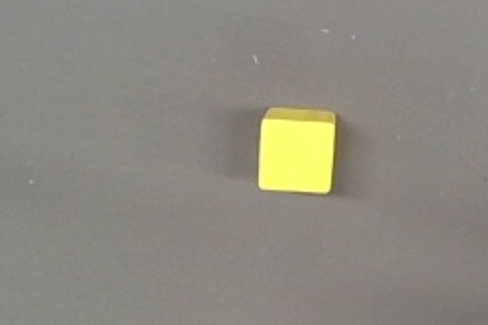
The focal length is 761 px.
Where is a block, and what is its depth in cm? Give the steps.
Location: (298, 151)
Edges: (260, 148), (336, 153)
Apparent size = √((336 − 260)² + (153 − 148)²) = 76 px
Real size ≈ 5.2 cm
Depth = focal length × real size / apparent size = 761 × 5.2 / 76 = 52.1 cm
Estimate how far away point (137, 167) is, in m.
0.568
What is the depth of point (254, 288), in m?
0.590
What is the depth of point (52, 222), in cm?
57.7
